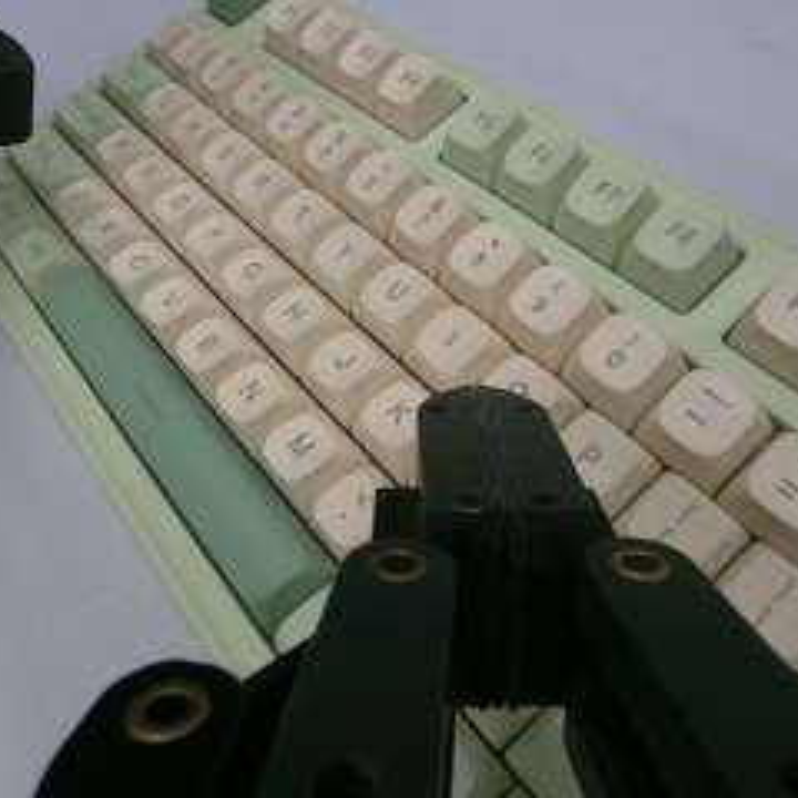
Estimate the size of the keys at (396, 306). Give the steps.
True span: about 1.7 cm
Opposite edges: (373, 331), (425, 276)
Apparent span = sqrt((425 - 373)^2 + (331 - 276)^2) = 76 px
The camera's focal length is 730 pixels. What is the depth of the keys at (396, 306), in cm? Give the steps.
Distance = focal length * true span / apparent span = 730 * 1.7 / 76 = 16.3 cm
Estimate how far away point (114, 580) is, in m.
0.172
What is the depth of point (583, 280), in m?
0.147
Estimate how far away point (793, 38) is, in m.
0.223
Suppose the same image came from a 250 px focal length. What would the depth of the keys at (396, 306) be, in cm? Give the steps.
Distance = focal length * true span / apparent span = 250 * 1.7 / 76 = 5.6 cm
